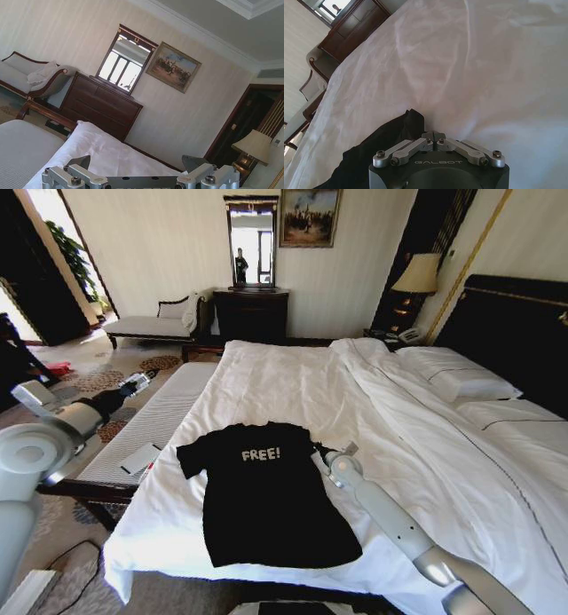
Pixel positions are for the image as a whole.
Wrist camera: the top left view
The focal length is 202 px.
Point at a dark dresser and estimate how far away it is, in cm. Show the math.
Position in the image: (99, 103)
Edges: (67, 91), (133, 123)
Size in pixels = sqrt((133 - 67)**2 + (123 - 91)**2) = 73 px
Real size ~ 113.2 cm
Depth = focal length * real size / size in pixels = 202 * 113.2 / 73 = 313.2 cm
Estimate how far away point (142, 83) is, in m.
3.543
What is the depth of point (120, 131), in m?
3.193
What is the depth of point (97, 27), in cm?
337.1
